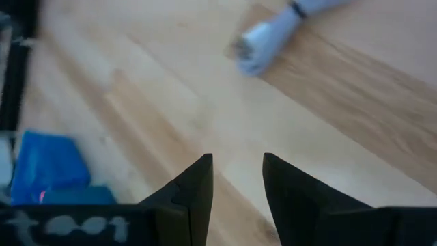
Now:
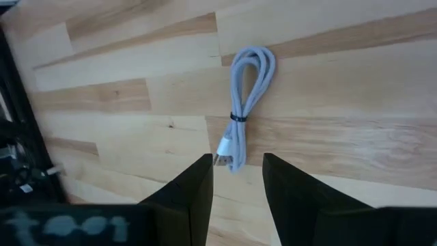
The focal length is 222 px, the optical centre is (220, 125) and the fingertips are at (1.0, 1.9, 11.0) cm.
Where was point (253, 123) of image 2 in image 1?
[302, 35]
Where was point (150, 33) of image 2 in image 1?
out of view
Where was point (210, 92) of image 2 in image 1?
out of view
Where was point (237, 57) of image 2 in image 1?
out of view
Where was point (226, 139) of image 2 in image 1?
[267, 27]
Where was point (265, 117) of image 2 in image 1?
[320, 35]
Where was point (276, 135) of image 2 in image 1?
[315, 59]
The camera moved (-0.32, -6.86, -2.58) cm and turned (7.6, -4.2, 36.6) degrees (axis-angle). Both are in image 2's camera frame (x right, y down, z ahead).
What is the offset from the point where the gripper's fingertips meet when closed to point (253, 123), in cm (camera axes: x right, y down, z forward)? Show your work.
Same point in image 1: (302, 35)
Lens distortion: small
Corrected for the turn = (302, 35) rotated by (-7.6, 4.2, -36.6) degrees = (255, 30)
Shift in y = 30 − 123 = -93 px
Pixels from centre = 30 − 125 = -95 px
Depth = (focal length × move down − pixels from centre × move ahead) ÷ shift = (222 × (-6.86) − (-95) × (-2.58)) ÷ (-93) = (-1522.92 − 245.1) ÷ (-93) = -1768.02 ÷ (-93) = 19.0 cm
Right of the camera = (x − centre x) × depth ÷ focal length = (253 − 220) × 19.0 ÷ 222 = 2.8 cm
Down from the camera = (y − centre y) × depth ÷ focal length = (123 − 125) × 19.0 ÷ 222 = -0.2 cm
From the fingertips = (right, down, depth) − fingertips = (2.8, -0.2, 19.0) − (1.0, 1.9, 11.0) = (1.8, -2.1, 8.0) cm
Between the fingers? no
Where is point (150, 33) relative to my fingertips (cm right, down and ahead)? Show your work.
Same point in image 1: out of view, so can't triangulate
Depth by eye ≈ 22.0 cm
Right of the camera = (x − centre x) × depth ÷ focal length = (150 − 220) × 22.0 ÷ 222 = -6.9 cm
Down from the camera = (y − centre y) × depth ÷ focal length = (33 − 125) × 22.0 ÷ 222 = -9.1 cm
From the fingertips = (right, down, depth) − fingertips = (-6.9, -9.1, 22.0) − (1.0, 1.9, 11.0) = (-7.9, -11.0, 11.0) cm
Between the fingers? no
